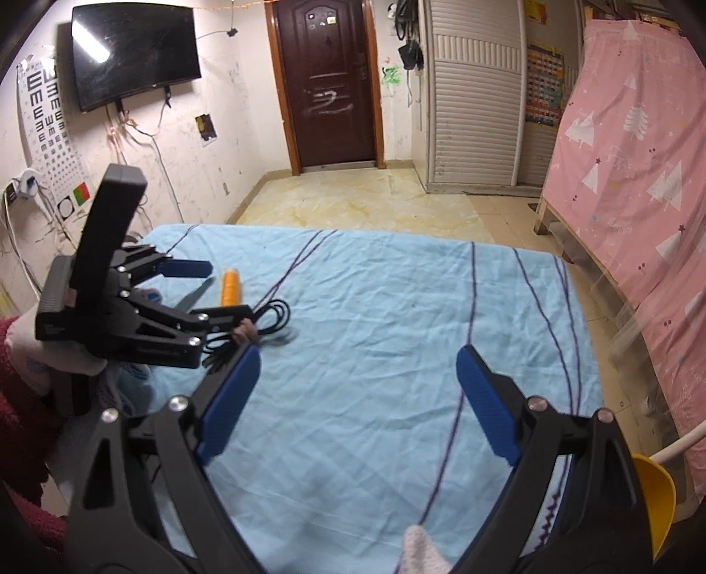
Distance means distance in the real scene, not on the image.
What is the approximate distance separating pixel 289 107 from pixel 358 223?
1.41 m

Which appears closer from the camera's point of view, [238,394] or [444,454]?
[238,394]

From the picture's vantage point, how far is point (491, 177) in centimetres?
185.5

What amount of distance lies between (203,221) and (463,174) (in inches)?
73.73

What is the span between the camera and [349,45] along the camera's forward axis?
172.7 centimetres

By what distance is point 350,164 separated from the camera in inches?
97.86

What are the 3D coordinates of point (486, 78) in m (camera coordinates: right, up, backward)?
(0.873, 1.368, -1.327)

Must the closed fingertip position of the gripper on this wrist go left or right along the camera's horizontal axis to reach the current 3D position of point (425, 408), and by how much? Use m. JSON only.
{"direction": "right", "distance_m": 0.039}

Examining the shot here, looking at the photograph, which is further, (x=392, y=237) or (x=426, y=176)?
(x=426, y=176)

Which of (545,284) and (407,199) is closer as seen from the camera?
(545,284)

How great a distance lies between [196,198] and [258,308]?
158.2cm

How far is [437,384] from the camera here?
0.16m

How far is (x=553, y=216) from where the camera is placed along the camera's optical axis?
4.497 feet

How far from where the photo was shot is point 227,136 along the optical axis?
1708 mm

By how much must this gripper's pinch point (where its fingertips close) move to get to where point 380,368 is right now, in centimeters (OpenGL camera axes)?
(1.3, -2.2, -4.2)

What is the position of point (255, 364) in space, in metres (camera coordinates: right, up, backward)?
(-0.043, -0.036, -0.103)

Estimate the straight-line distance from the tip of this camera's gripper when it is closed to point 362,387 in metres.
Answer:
0.05

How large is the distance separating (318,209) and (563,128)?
5.707 ft

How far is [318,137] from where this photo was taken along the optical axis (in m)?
2.32

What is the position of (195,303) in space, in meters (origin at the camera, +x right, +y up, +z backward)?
(-0.157, -0.024, -0.229)

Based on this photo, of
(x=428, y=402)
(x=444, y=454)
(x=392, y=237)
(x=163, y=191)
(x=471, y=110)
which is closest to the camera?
(x=444, y=454)

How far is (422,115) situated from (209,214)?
1.64m

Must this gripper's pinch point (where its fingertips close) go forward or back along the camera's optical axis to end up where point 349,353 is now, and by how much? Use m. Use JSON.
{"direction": "forward", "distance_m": 0.052}

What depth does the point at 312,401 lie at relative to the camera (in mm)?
157

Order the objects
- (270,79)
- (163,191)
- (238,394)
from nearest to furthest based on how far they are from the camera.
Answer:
(238,394)
(163,191)
(270,79)

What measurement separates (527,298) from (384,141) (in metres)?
2.48

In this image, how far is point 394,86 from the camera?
1.91 m
